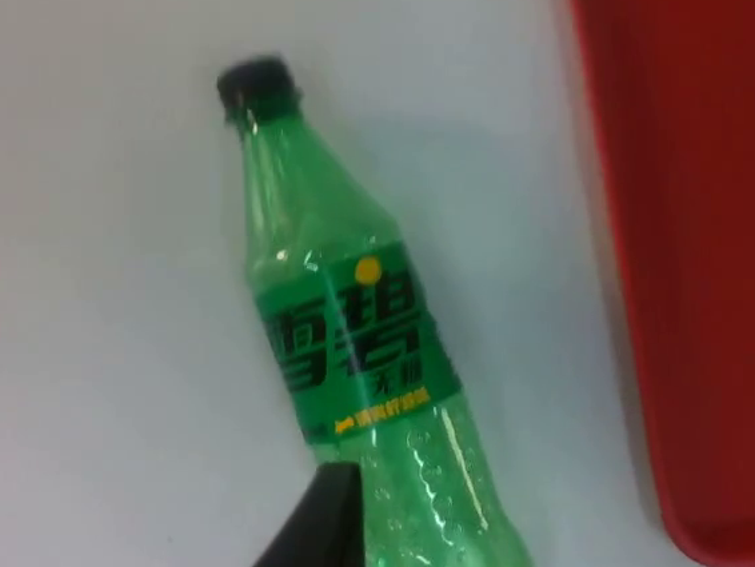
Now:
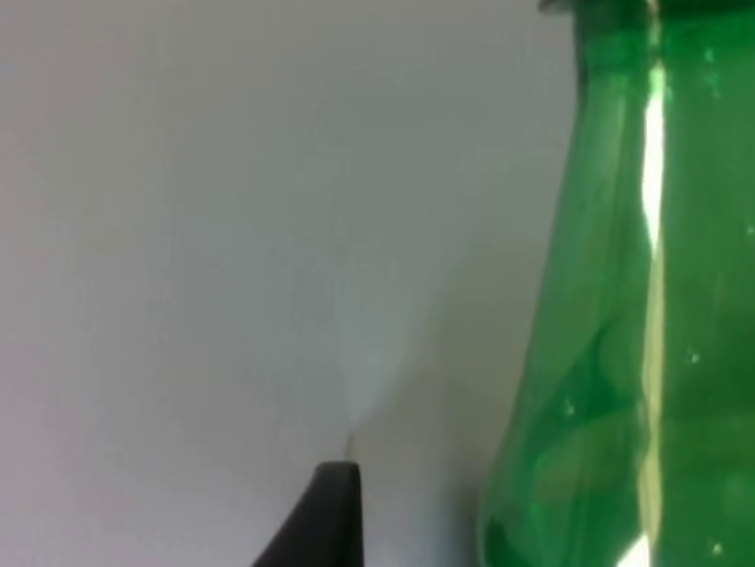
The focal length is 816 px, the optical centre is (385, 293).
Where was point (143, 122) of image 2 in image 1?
[101, 181]
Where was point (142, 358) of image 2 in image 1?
[113, 269]
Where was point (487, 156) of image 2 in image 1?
[230, 172]
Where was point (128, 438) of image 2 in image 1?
[113, 301]
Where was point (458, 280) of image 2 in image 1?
[230, 219]
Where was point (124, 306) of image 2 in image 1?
[104, 250]
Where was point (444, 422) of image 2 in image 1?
[236, 273]
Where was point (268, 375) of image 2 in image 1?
[164, 267]
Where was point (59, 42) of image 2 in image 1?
[66, 159]
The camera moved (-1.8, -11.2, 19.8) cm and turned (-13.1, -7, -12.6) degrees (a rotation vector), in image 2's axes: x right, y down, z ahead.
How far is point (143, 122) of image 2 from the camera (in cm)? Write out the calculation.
Same point in image 1: (101, 181)
Lens distortion: small
Corrected for the turn = (101, 181) rotated by (13.1, 7, 12.6) degrees = (246, -62)
Parallax in y = -62 - 122 = -184 px
Pixels from centre = -62 - 293 = -355 px
Depth = (focal length · move down - pixels from centre · move ahead) / parallax = (816 · (-11.2) - (-355) · 19.8) / (-184) = (-9139.2 - (-7029)) / (-184) = -2110.2 / (-184) = 11.5 cm
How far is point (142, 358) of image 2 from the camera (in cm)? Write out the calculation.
Same point in image 1: (113, 269)
Lens distortion: small
Corrected for the turn = (113, 269) rotated by (13.1, 7, 12.6) degrees = (243, 33)
Parallax in y = 33 - 358 = -325 px
Pixels from centre = 33 - 293 = -260 px
Depth = (focal length · move down - pixels from centre · move ahead) / parallax = (816 · (-11.2) - (-260) · 19.8) / (-325) = (-9139.2 - (-5148)) / (-325) = -3991.2 / (-325) = 12.3 cm
